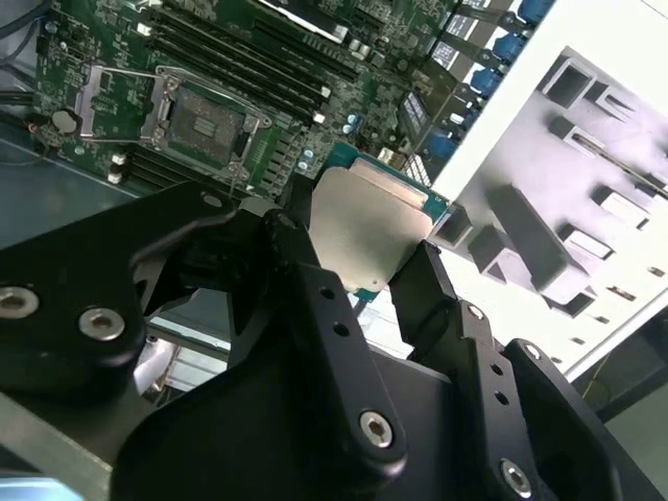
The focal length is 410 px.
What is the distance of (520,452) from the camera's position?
0.07m

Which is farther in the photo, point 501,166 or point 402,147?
point 501,166

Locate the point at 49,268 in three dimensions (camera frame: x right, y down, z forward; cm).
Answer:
(-4.5, 0.3, 6.5)

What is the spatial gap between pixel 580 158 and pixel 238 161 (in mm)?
318

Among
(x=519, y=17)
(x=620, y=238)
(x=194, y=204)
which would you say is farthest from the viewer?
(x=620, y=238)

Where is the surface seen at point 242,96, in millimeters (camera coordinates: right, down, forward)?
(-76, -129, 350)

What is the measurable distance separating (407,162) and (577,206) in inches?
7.84

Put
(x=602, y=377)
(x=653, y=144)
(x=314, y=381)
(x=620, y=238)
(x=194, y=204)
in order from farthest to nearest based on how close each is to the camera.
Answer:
(x=602, y=377), (x=620, y=238), (x=653, y=144), (x=194, y=204), (x=314, y=381)

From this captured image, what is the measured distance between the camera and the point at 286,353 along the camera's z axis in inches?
3.08

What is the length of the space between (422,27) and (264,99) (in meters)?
0.14

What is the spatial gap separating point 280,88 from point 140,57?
11.7 centimetres

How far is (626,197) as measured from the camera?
0.40 m

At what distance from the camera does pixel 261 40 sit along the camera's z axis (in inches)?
12.82

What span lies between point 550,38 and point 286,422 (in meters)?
0.20

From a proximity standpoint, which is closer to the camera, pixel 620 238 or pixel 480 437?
pixel 480 437

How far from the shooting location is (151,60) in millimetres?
337

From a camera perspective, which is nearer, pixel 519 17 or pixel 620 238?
pixel 519 17

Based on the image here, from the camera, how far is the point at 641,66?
0.34 m

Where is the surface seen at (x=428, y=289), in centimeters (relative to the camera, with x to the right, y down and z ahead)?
(3.1, 1.3, 13.1)

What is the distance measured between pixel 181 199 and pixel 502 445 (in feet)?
0.28

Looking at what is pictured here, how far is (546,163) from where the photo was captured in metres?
0.39

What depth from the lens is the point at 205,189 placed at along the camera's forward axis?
0.11m

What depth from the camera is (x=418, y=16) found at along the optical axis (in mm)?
314
